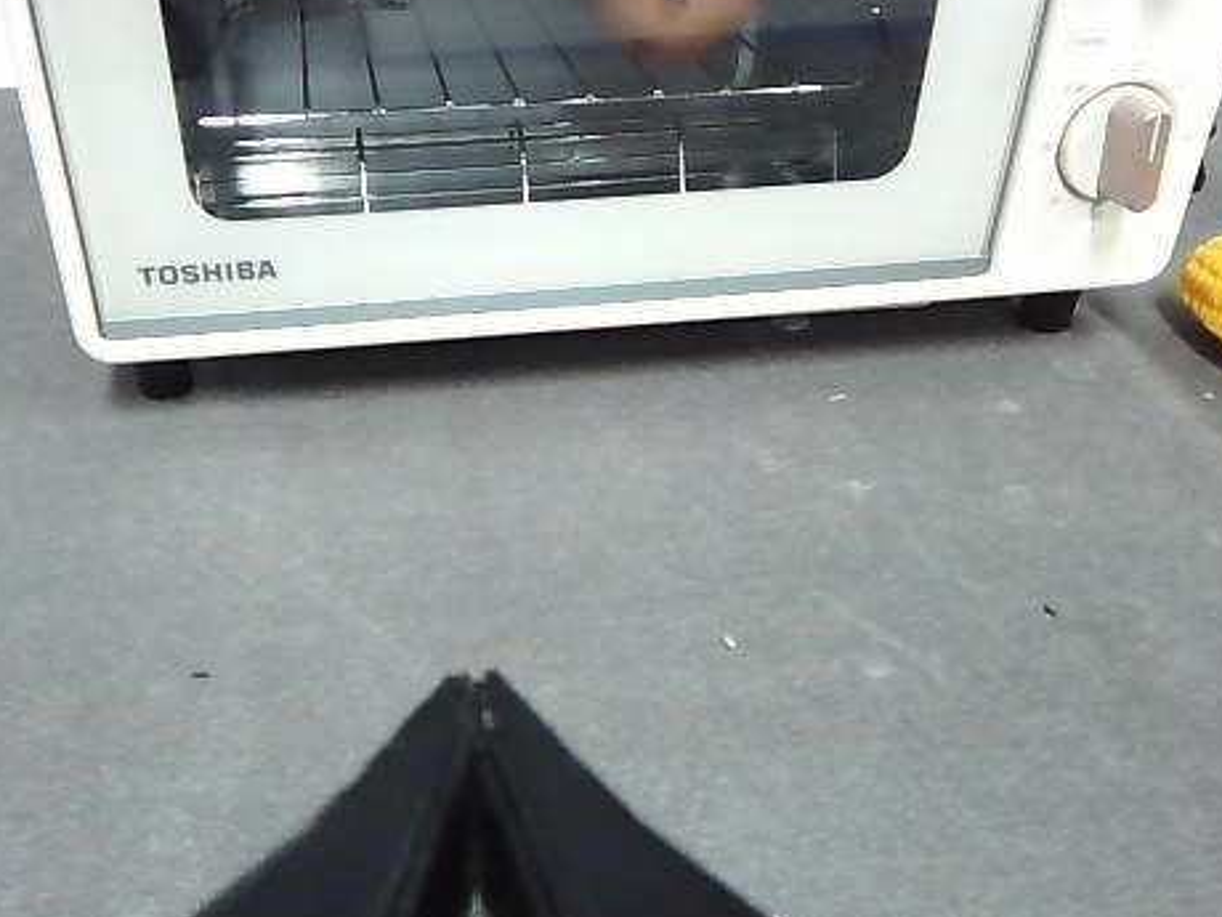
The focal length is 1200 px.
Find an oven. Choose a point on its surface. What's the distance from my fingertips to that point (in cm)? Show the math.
Where the fingertips would meet: at (480, 759), depth ≈ 12.3 cm
Oven: at (697, 1), depth ≈ 34.7 cm
Ahead = object depth - fingertip depth = 34.7 - 12.3 = 22.4 cm
Right of the fingertips ≈ 6.4 cm
Down from the fingertips ≈ -16.4 cm
Straight-line distance = sqrt(ahead^2 + right^2 + down^2) = sqrt(22.4^2 + 6.4^2 + (-16.4)^2) = 28.5 cm
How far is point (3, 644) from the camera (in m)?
0.306
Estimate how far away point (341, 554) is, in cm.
33.5
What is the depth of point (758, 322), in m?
0.446
